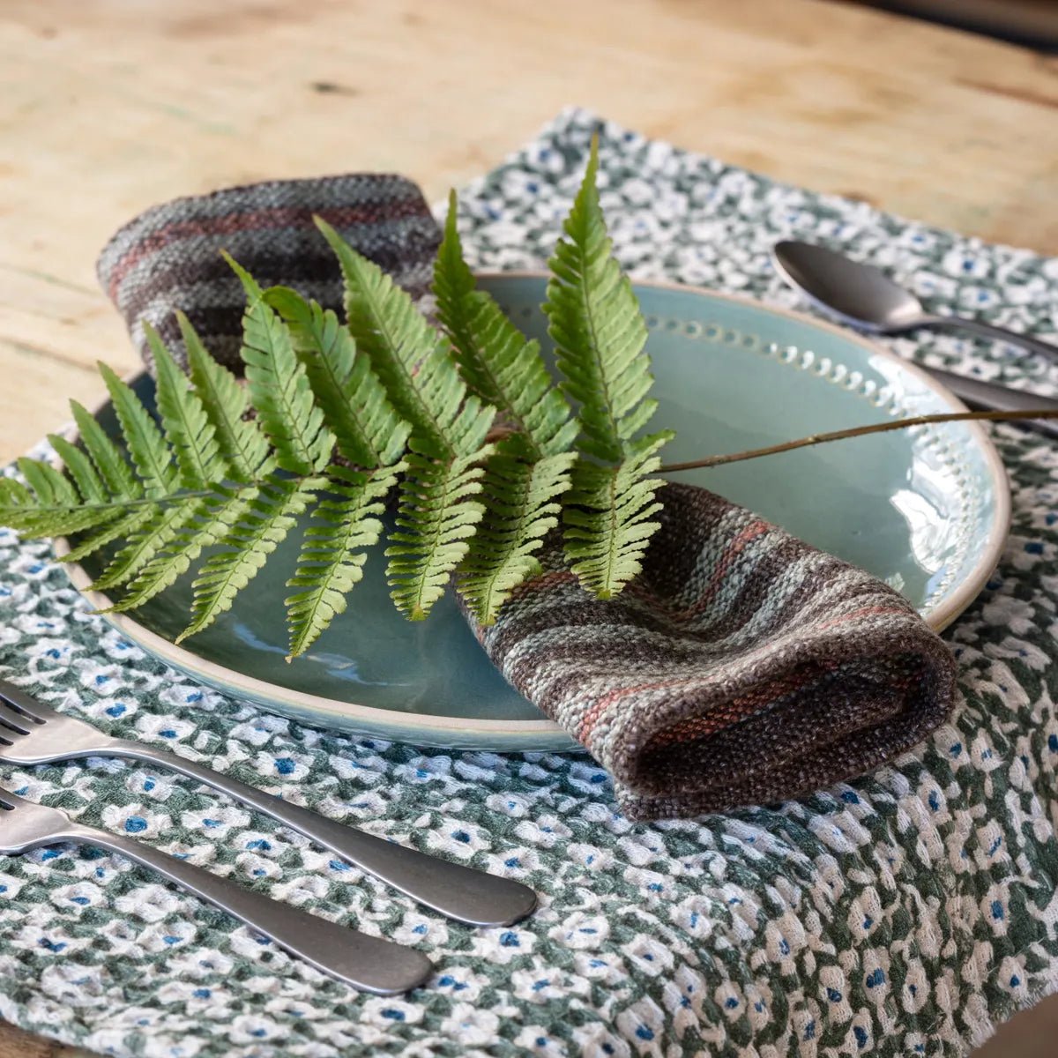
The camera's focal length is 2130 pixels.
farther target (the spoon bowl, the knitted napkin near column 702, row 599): The spoon bowl.
